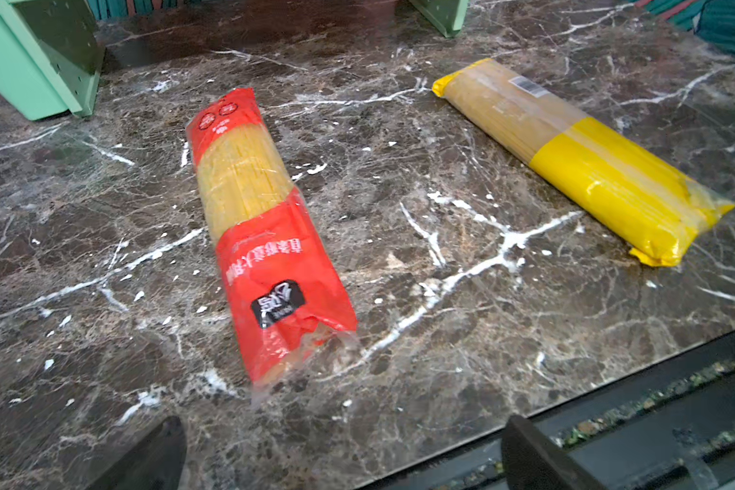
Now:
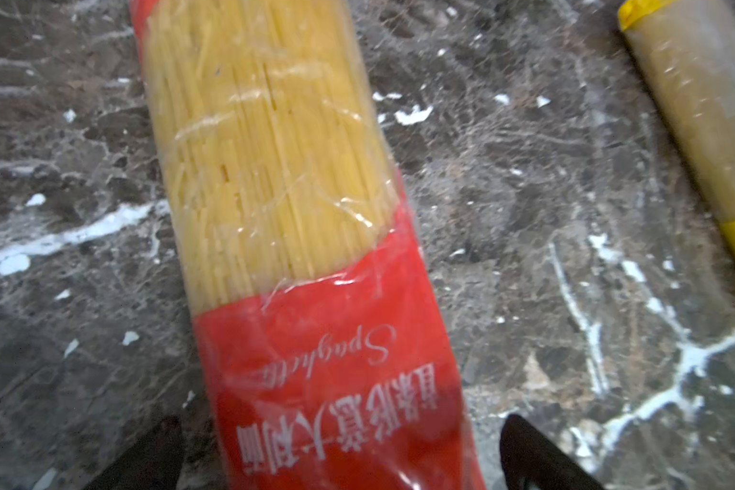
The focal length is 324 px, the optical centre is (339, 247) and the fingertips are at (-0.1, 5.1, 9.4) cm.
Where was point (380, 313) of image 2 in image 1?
[274, 224]
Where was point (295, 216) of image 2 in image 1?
[244, 203]
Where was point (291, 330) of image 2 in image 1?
[240, 234]
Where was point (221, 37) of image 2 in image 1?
[218, 161]
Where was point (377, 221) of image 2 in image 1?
[276, 199]
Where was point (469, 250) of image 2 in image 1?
[350, 215]
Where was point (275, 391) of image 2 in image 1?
[235, 253]
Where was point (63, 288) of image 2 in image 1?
[173, 260]
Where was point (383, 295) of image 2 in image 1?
[276, 219]
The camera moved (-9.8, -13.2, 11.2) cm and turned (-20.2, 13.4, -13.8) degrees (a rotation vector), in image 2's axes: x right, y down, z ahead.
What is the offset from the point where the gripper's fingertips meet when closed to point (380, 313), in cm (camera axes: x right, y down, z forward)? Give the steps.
In image 1: (274, 224)
Lens distortion: small
Corrected for the turn = (274, 224) rotated by (20.2, -13.4, 13.8) degrees = (202, 65)
Shift in y = 65 - 313 = -248 px
Pixels from centre = 65 - 247 = -182 px
Depth = (focal length * move down - pixels from centre * move ahead) / shift = (324 * (-13.2) - (-182) * 11.2) / (-248) = (-4276.8 - (-2038.4)) / (-248) = -2238.4 / (-248) = 9.0 cm
Right of the camera: about 1.2 cm
Down from the camera: about 1.7 cm
Offset = (right, down, depth) - fingertips = (1.2, 1.7, 9.0) - (-0.1, 5.1, 9.4) = (1.3, -3.4, -0.4) cm
Between the fingers? no
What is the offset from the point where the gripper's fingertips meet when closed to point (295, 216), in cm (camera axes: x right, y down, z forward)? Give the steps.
In image 1: (244, 203)
Lens distortion: small
Corrected for the turn = (244, 203) rotated by (20.2, -13.4, 13.8) degrees = (166, 24)
Shift in y = 24 - 216 = -192 px
Pixels from centre = 24 - 247 = -223 px
Depth = (focal length * move down - pixels from centre * move ahead) / shift = (324 * (-13.2) - (-223) * 11.2) / (-192) = (-4276.8 - (-2497.6)) / (-192) = -1779.2 / (-192) = 9.3 cm
Right of the camera = (x - centre x) * depth / focal length = (295 - 339) * 9.3 / 324 = -1.3 cm
Down from the camera = (y - centre y) * depth / focal length = (216 - 247) * 9.3 / 324 = -0.9 cm
Offset = (right, down, depth) - fingertips = (-1.3, -0.9, 9.3) - (-0.1, 5.1, 9.4) = (-1.2, -6.0, -0.1) cm
Between the fingers? no
